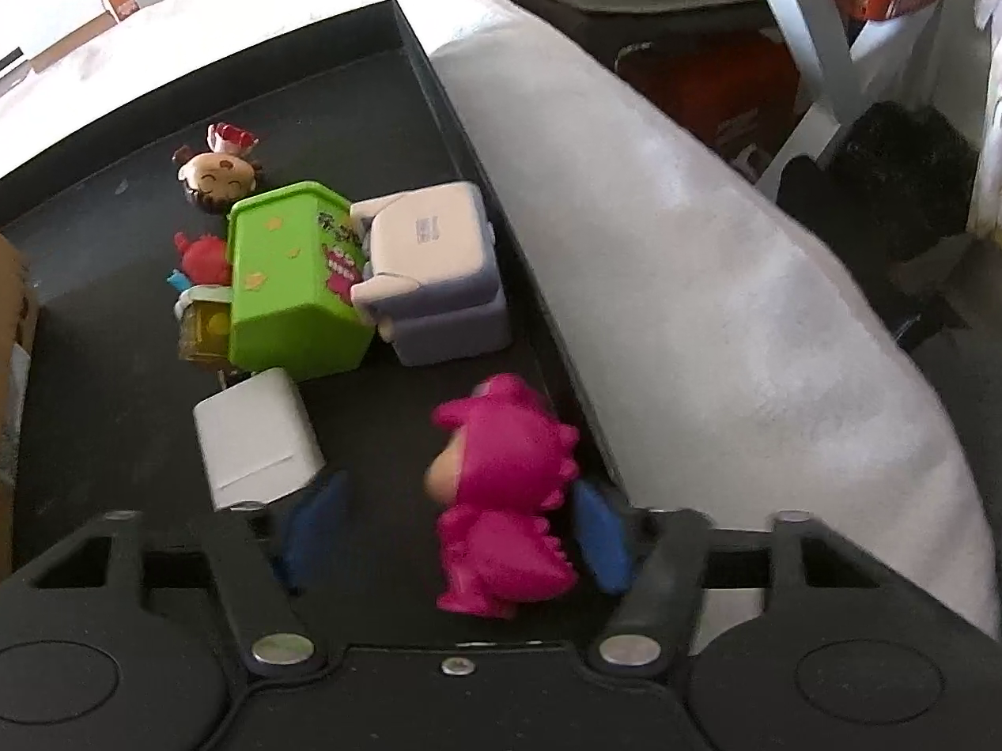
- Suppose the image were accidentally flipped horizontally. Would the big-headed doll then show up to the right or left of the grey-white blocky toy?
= right
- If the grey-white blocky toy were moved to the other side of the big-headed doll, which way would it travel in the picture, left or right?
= left
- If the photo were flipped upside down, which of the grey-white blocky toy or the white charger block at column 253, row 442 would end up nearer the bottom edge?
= the grey-white blocky toy
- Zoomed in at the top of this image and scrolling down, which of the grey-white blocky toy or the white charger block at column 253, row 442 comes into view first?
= the grey-white blocky toy
